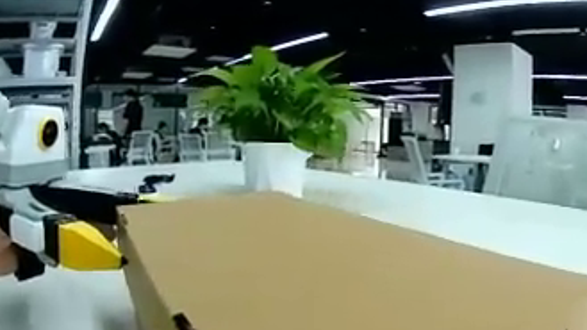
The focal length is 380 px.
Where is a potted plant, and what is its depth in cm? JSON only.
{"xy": [273, 115], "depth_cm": 73.2}
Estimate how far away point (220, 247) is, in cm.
16.2
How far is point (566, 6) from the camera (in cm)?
348.7
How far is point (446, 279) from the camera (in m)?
0.134
